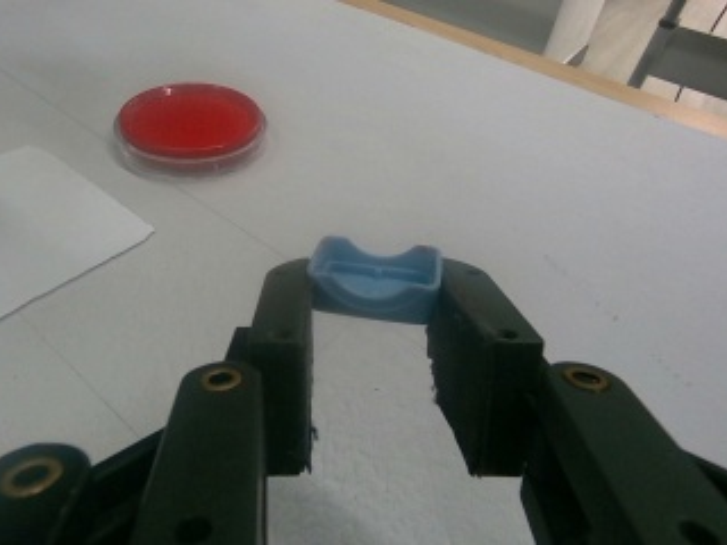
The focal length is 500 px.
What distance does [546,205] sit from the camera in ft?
0.887

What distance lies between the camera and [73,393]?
155mm

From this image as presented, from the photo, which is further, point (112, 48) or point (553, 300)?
point (112, 48)

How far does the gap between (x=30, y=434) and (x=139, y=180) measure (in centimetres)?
13.4

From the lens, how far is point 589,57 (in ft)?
7.144

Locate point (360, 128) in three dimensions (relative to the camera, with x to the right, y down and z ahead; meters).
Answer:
(-0.003, -0.088, 0.302)

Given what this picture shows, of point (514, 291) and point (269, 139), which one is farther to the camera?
point (269, 139)

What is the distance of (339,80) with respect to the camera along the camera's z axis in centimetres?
34.5

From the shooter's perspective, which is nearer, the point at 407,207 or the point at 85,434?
the point at 85,434

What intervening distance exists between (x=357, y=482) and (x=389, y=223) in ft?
0.417

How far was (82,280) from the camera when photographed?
189 mm

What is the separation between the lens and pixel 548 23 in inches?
59.99

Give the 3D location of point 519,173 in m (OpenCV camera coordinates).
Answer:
(0.088, -0.057, 0.289)

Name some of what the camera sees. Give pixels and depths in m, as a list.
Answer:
- small curved blue cap (375, 278): 0.086 m

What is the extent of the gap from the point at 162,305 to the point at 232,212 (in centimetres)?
6.3

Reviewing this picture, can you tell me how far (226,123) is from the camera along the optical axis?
26.1cm

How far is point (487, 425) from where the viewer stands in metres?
0.071

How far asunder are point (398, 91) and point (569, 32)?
159.9 cm
